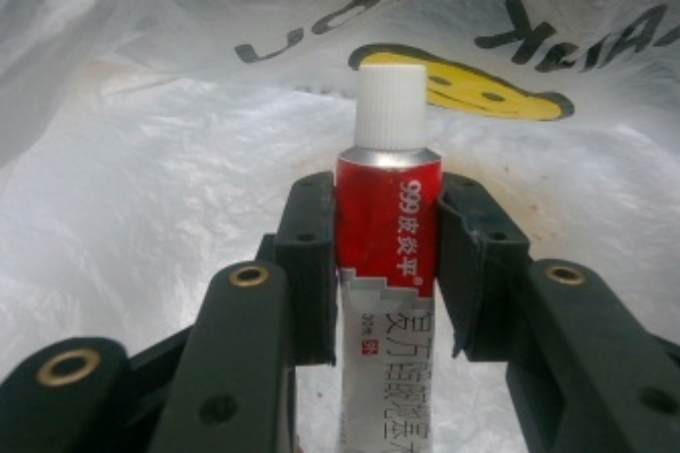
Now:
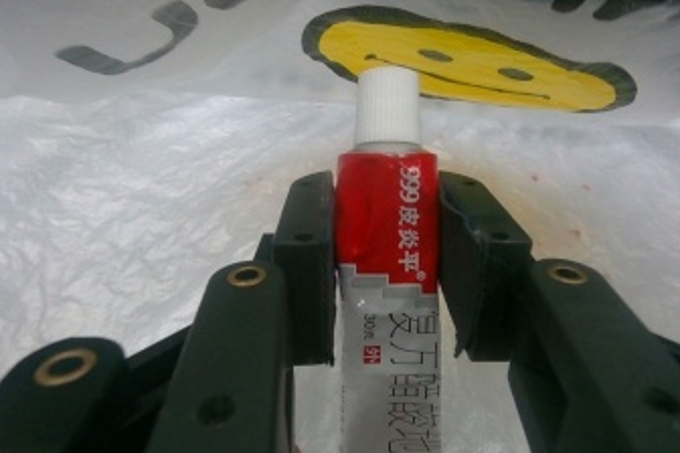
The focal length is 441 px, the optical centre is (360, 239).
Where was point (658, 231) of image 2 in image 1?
[597, 207]
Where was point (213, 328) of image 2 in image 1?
on the gripper
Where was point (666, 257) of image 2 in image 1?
[601, 224]
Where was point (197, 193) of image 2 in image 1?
[261, 176]
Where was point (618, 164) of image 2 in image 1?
[572, 161]
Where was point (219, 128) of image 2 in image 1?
[271, 132]
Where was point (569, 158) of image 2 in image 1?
[535, 156]
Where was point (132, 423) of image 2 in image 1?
on the gripper
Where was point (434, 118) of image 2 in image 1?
[432, 126]
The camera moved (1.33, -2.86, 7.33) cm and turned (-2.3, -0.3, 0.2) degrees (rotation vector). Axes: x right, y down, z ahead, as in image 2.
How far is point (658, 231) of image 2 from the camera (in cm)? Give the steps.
Same point in image 1: (597, 207)
Lens distortion: small
Corrected for the turn = (597, 207) rotated by (2.3, 0.3, -0.2) degrees = (601, 188)
Parallax in x = 601 − 658 = -57 px
Pixels from centre = 601 − 360 = 241 px
Depth = (focal length × move right − pixels from centre × move ahead) ÷ parallax = (441 × 1.33 − 241 × 7.33) ÷ (-57) = (586.53 − 1766.53) ÷ (-57) = -1180 ÷ (-57) = 20.7 cm
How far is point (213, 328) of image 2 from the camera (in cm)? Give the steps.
Same point in image 1: it moves with the camera, so can't triangulate
Depth ≈ 6.3 cm
